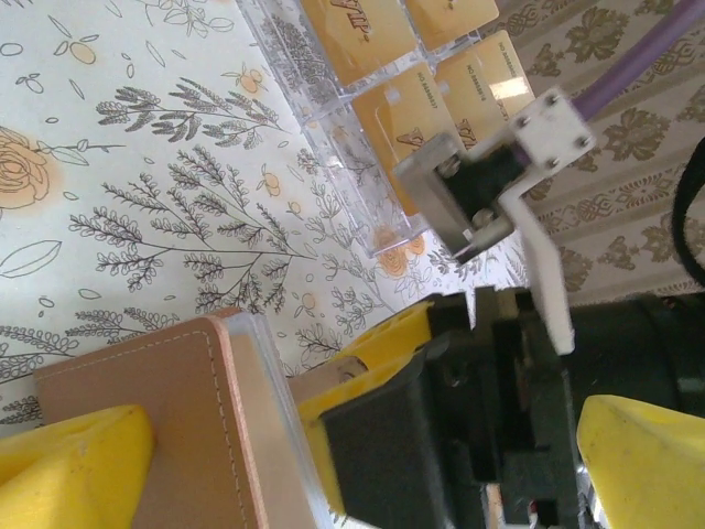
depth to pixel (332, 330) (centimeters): 23.9
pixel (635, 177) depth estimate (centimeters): 54.3
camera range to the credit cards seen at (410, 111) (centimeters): 27.8
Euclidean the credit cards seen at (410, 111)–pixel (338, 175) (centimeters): 6.2
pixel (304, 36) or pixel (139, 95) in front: pixel (139, 95)
